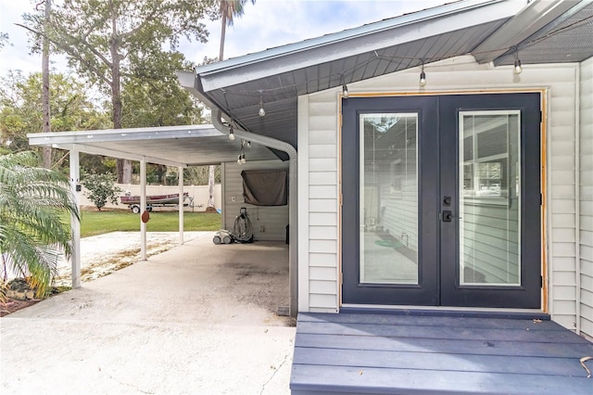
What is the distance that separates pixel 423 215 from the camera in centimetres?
262

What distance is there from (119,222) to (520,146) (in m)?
13.9

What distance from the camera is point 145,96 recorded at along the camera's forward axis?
15.1 metres

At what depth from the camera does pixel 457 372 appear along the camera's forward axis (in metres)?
1.86

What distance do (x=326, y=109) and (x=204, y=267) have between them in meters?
4.17

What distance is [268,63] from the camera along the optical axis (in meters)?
2.06

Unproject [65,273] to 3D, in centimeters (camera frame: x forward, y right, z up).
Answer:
(532, -404, -134)

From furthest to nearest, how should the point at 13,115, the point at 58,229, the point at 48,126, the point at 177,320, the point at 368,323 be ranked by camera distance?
the point at 13,115, the point at 48,126, the point at 58,229, the point at 177,320, the point at 368,323

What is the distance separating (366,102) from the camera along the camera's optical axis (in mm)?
2674

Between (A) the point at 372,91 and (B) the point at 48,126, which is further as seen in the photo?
(B) the point at 48,126

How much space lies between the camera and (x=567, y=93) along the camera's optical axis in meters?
2.49

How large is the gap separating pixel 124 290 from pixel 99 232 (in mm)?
7447

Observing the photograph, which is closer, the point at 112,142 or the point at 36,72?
the point at 112,142

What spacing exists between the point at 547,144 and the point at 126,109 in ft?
57.9

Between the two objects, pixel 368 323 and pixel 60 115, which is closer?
pixel 368 323

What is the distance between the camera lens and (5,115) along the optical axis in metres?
14.7

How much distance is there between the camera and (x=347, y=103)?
2.68 metres

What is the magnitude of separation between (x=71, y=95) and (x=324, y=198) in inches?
783

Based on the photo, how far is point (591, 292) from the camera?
2.35 meters

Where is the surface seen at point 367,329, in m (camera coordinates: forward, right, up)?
(2.39, 0.56, -1.04)

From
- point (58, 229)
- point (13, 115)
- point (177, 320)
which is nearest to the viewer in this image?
point (177, 320)

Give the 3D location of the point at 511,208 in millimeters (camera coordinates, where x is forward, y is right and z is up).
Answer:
(2574, 1820, -90)

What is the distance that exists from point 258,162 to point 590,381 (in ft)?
25.3
